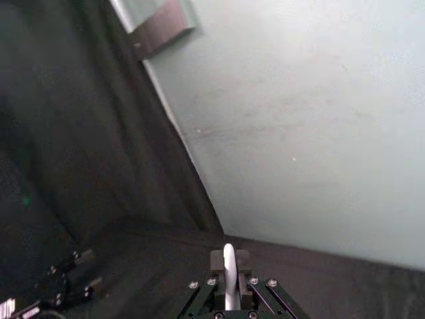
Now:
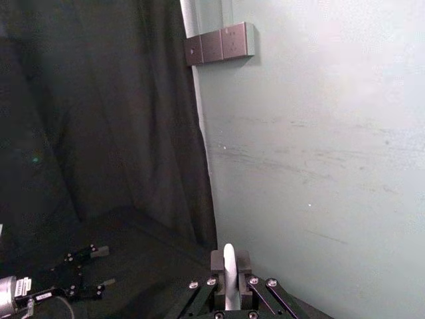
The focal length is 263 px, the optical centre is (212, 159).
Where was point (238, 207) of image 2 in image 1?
[230, 185]
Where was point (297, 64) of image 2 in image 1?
[236, 21]
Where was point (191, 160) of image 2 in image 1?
[171, 153]
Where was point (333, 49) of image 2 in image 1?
out of view
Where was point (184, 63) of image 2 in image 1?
[134, 59]
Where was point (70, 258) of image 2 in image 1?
[53, 270]
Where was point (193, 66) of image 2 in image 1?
[144, 60]
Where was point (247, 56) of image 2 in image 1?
[188, 29]
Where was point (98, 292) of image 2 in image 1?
[86, 294]
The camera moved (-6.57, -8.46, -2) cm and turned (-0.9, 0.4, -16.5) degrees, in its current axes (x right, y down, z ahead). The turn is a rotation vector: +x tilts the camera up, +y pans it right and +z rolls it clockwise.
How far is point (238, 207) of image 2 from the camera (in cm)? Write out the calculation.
In image 1: (230, 185)
Lens distortion: small
Without the rotation = (230, 185) rotated by (0.9, -0.4, 16.5) degrees = (221, 185)
Disparity in y = 185 - 207 = -22 px
Pixels from centre = 185 - 159 = 26 px
Depth = (focal length * move down - pixels from centre * move ahead) / disparity = (263 * (-8.46) - 26 * (-2)) / (-22) = (-2224.98 - (-52)) / (-22) = -2172.98 / (-22) = 98.8 cm
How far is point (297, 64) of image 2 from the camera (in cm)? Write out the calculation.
In image 1: (236, 21)
Lens distortion: small
Without the rotation = (236, 21) rotated by (0.9, -0.4, 16.5) degrees = (273, 28)
Disparity in y = 28 - 64 = -36 px
Pixels from centre = 28 - 159 = -131 px
Depth = (focal length * move down - pixels from centre * move ahead) / disparity = (263 * (-8.46) - (-131) * (-2)) / (-36) = (-2224.98 - 262) / (-36) = -2486.98 / (-36) = 69.1 cm
